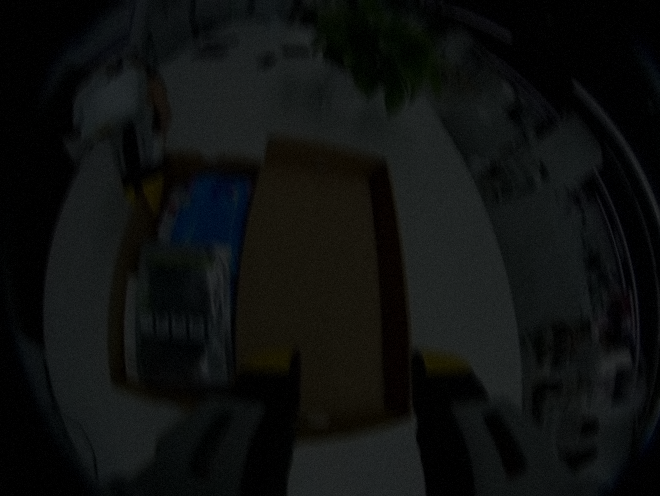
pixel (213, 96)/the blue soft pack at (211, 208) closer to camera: The blue soft pack at (211, 208)
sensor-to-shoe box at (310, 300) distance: 22 cm
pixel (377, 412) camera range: 18 cm
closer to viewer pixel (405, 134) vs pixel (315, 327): Pixel (315, 327)
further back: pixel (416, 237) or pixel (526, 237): Pixel (526, 237)
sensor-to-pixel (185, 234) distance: 23 cm
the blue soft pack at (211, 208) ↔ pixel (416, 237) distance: 38 cm
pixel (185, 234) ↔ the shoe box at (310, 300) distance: 17 cm
